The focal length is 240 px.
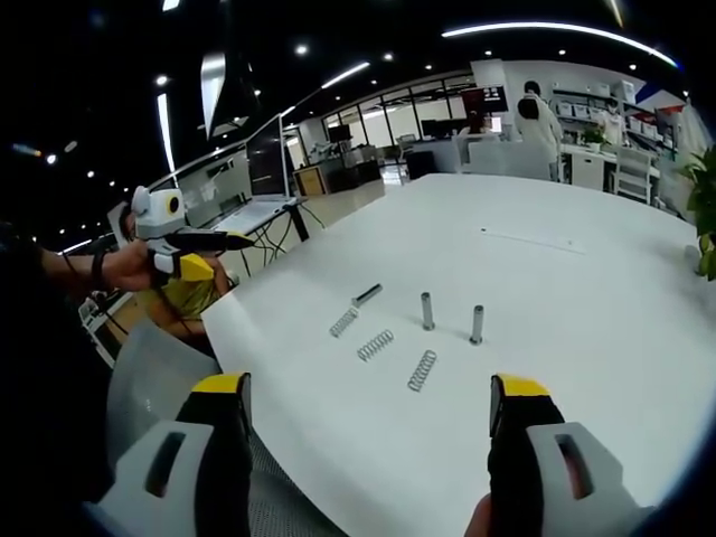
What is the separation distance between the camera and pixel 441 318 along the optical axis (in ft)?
1.069

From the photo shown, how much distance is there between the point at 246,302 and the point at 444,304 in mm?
430

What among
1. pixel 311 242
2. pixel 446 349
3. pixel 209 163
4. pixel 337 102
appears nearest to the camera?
pixel 446 349

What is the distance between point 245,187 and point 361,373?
6.016 meters

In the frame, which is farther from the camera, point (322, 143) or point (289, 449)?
point (322, 143)

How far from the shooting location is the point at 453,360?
10.27 inches

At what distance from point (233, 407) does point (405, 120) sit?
20.829 feet

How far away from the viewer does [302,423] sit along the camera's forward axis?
0.763 ft

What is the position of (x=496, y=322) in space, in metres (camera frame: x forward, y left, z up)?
(0.288, -0.176, -0.066)

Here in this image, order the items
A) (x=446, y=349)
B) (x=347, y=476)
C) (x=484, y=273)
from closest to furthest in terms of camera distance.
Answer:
(x=347, y=476), (x=446, y=349), (x=484, y=273)

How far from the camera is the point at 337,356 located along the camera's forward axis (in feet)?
1.028

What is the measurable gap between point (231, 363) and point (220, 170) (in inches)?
242.23

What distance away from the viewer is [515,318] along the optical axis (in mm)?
282

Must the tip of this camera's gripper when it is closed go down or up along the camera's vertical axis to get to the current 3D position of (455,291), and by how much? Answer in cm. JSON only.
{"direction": "up", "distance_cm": 3.4}

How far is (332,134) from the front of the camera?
4.481 m

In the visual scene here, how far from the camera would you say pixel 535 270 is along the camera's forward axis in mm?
349

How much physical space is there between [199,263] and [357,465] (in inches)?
10.37

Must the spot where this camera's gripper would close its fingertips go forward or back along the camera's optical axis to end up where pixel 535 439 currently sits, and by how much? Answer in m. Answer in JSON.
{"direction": "back", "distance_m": 0.079}

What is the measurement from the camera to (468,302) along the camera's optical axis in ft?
1.106

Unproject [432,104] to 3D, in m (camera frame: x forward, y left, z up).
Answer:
(4.648, -1.597, 4.228)

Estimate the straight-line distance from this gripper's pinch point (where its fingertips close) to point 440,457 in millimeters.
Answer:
136

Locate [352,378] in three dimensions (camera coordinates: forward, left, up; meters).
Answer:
(0.277, 0.019, -0.131)

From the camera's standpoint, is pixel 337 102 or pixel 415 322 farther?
pixel 337 102

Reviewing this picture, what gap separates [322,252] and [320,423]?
0.458 m

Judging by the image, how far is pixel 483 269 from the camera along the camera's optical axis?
15.44 inches

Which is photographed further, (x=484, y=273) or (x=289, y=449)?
(x=484, y=273)

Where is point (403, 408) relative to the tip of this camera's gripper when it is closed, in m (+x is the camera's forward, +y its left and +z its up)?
(0.101, -0.034, -0.084)
